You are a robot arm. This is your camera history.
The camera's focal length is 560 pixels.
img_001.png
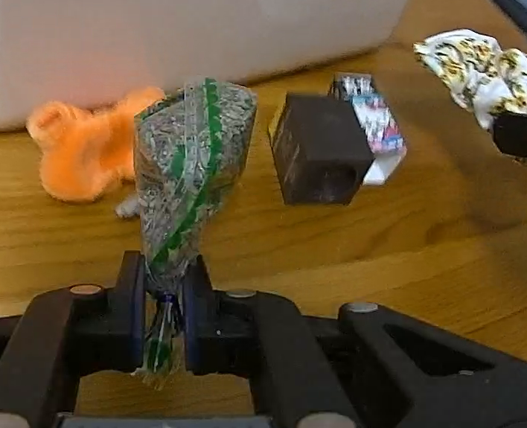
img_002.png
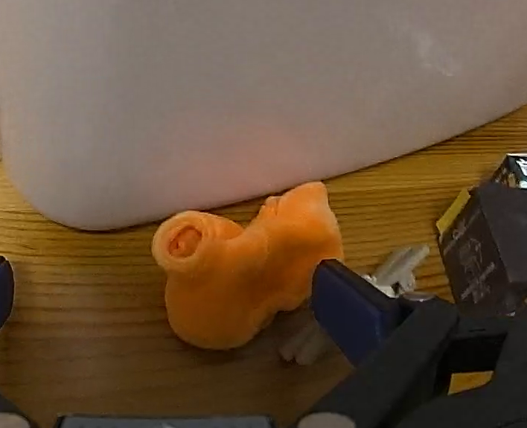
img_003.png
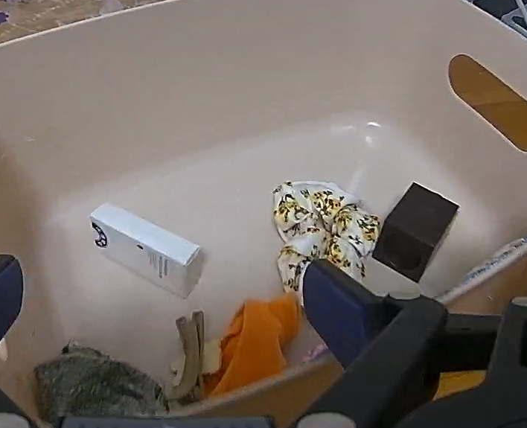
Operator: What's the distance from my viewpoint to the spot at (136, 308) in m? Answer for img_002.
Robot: Looks like 0.168m.
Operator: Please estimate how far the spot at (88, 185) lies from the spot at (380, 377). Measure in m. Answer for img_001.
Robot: That's roughly 0.159m.
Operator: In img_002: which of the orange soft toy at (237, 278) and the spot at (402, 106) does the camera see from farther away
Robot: The spot at (402, 106).
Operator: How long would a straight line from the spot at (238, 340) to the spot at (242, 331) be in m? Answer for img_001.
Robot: I'd say 0.002m.
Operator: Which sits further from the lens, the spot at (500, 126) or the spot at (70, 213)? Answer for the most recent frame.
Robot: The farther one is the spot at (500, 126).
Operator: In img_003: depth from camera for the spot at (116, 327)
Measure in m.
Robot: Close to 0.279m.
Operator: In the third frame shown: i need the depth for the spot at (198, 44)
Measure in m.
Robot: Approximately 0.298m.
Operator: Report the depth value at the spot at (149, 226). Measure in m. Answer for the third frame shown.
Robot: I'd say 0.283m.
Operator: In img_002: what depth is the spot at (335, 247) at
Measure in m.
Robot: Somewhere near 0.172m.
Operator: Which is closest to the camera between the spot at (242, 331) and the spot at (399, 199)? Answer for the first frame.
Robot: The spot at (242, 331) is the nearer one.
